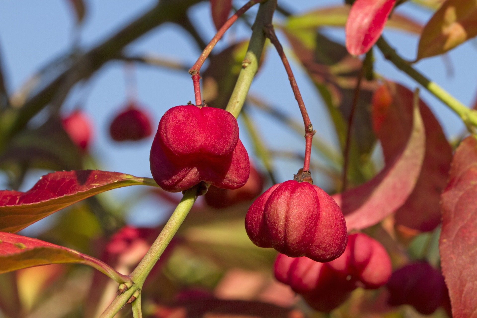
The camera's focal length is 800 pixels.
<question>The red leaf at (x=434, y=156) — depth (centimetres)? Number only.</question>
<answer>11.5</answer>
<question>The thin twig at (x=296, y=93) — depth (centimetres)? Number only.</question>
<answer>8.2</answer>
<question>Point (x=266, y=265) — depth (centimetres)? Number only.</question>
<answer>15.1</answer>
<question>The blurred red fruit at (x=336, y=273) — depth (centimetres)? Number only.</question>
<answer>10.1</answer>
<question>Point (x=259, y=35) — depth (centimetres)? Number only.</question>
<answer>8.9</answer>
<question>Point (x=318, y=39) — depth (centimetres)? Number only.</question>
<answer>13.7</answer>
